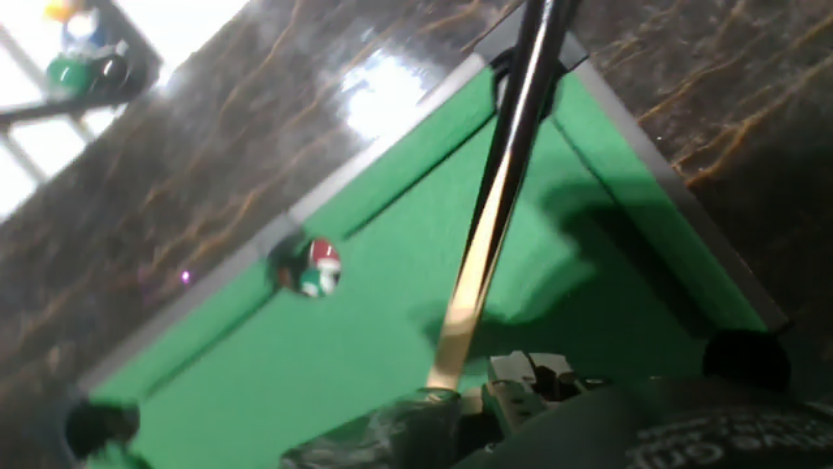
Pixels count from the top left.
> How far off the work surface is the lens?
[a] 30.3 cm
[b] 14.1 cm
a
